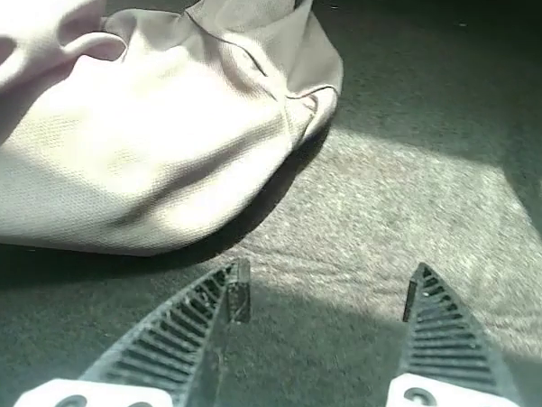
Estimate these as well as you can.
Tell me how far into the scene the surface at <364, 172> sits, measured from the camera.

It's 0.252 m away.

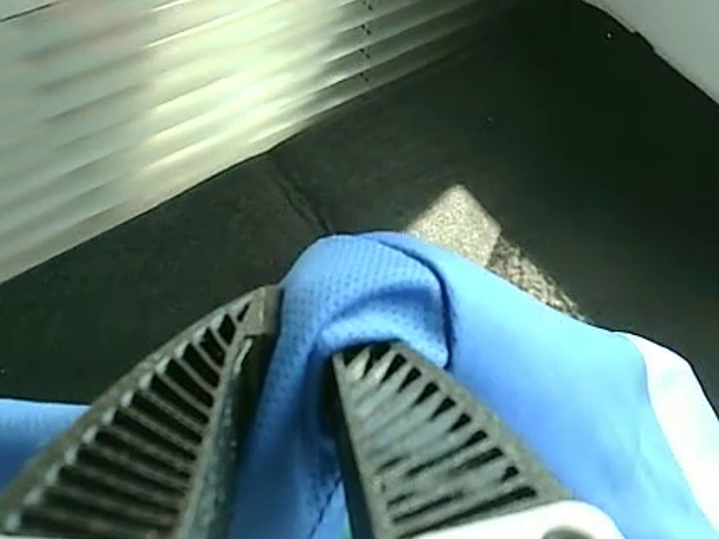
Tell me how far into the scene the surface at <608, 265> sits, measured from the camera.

It's 0.511 m away.

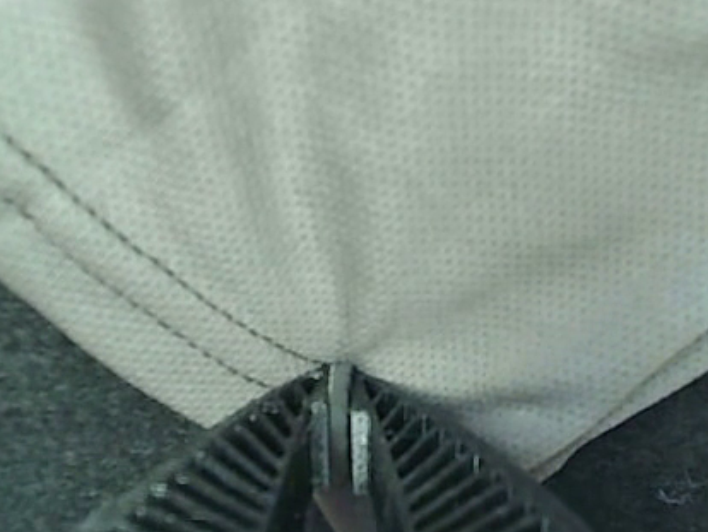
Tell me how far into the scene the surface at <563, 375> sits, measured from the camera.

It's 0.140 m away.

